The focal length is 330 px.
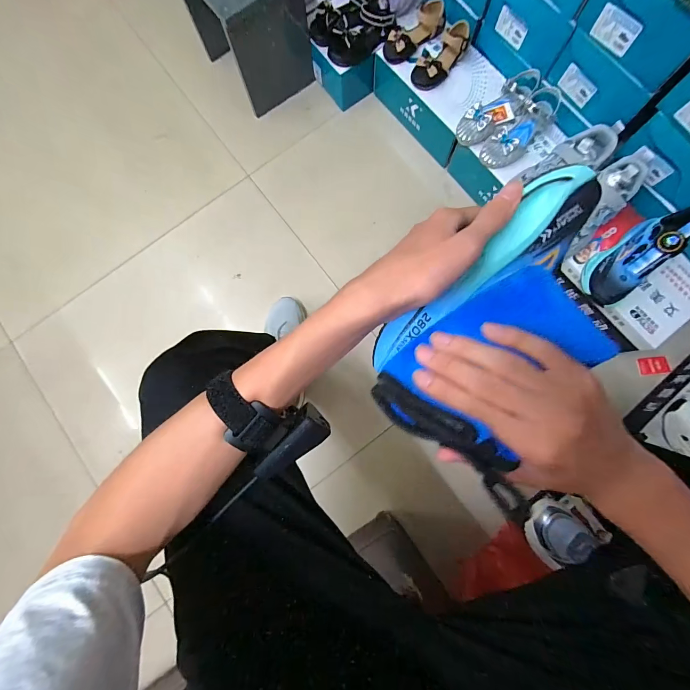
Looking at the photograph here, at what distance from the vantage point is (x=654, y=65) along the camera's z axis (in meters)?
0.603

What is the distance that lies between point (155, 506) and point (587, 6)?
1.048 metres

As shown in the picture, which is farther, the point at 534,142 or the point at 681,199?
the point at 534,142

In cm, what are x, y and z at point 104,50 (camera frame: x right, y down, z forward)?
(-77.9, -95.3, 105.5)

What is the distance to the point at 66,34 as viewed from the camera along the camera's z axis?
110.6 cm

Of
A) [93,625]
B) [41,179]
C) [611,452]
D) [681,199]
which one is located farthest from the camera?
[41,179]

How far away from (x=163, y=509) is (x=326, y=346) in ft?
0.529

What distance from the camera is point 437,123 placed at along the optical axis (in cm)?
83.8

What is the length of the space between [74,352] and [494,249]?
106.3 cm

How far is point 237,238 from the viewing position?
3.026ft

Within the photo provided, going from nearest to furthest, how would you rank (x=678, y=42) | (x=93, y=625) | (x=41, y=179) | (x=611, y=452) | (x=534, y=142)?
(x=93, y=625) → (x=611, y=452) → (x=678, y=42) → (x=534, y=142) → (x=41, y=179)

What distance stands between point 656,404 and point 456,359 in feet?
2.752

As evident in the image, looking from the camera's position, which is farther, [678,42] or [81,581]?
[678,42]

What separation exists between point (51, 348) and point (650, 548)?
1.189 metres

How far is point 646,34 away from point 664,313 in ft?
1.761

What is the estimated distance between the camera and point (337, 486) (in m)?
0.831

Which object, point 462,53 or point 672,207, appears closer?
point 672,207

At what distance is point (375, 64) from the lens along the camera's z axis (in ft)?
2.938

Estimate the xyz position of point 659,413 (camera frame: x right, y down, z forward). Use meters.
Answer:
(0.672, 0.146, 0.696)

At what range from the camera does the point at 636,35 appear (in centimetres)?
59.6

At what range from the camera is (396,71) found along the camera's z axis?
0.846 metres

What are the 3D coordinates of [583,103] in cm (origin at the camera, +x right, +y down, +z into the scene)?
(53.5, -54.1, 73.2)

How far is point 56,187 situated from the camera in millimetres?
1046
